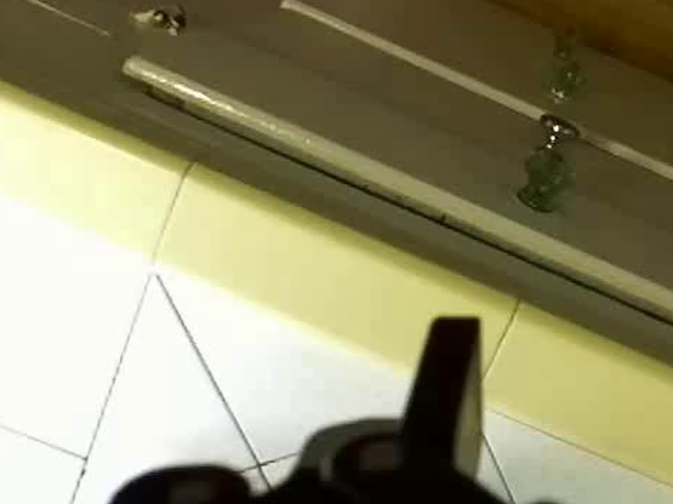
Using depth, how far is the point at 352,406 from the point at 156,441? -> A string stretched from the point at 352,406 to the point at 156,441 would measure 9.7 cm.
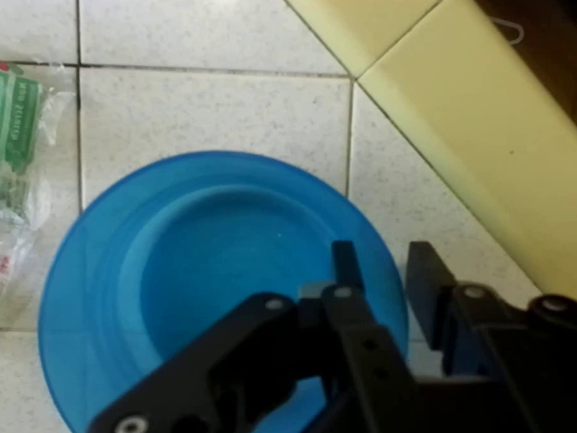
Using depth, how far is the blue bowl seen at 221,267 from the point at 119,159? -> A string stretched from the blue bowl seen at 221,267 to the point at 119,159 would measure 6.1 cm.
